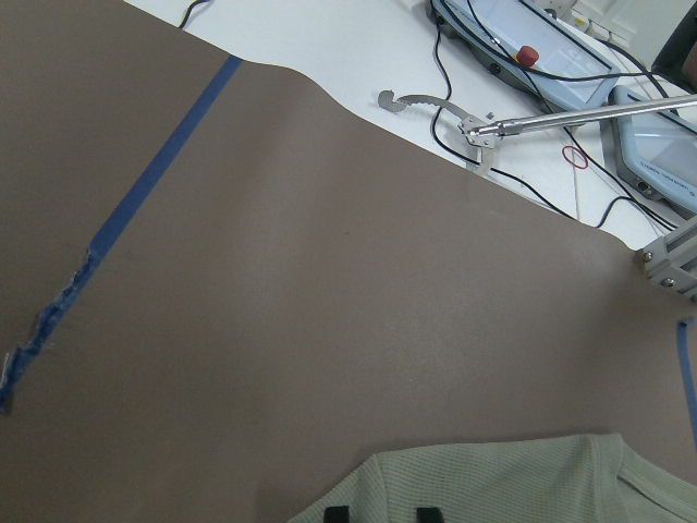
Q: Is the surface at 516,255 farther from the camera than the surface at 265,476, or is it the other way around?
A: The surface at 516,255.
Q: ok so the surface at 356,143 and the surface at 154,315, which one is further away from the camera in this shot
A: The surface at 356,143.
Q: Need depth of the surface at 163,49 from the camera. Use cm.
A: 35.3 cm.
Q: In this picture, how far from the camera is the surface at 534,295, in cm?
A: 35.9 cm.
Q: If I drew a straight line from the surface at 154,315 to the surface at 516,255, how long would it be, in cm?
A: 25.6 cm.
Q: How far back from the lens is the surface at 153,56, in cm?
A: 34.5 cm.
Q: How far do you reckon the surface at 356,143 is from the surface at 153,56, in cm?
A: 15.2 cm.
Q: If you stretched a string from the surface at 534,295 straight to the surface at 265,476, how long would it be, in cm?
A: 22.6 cm.
